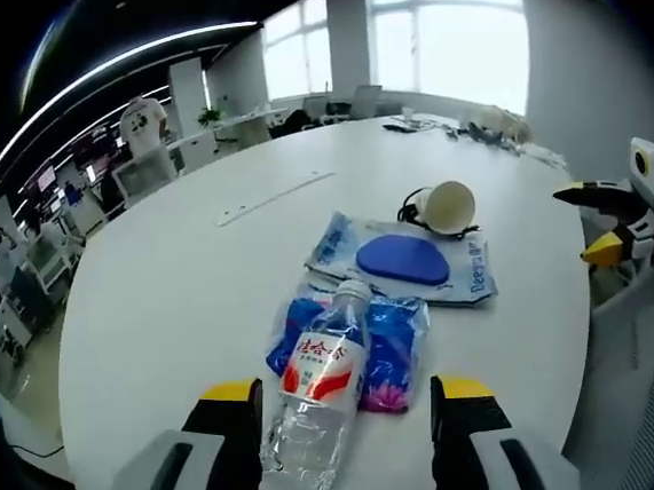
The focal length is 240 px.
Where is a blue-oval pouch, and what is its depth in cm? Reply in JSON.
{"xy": [407, 261], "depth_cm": 27.6}
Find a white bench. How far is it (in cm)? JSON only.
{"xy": [166, 305], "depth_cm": 27.1}
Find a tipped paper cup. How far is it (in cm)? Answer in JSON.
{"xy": [448, 206], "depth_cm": 27.9}
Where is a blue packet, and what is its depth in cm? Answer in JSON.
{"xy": [389, 356], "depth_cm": 18.7}
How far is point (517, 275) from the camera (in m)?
0.26
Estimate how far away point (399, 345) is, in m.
0.19
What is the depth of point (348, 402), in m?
0.14
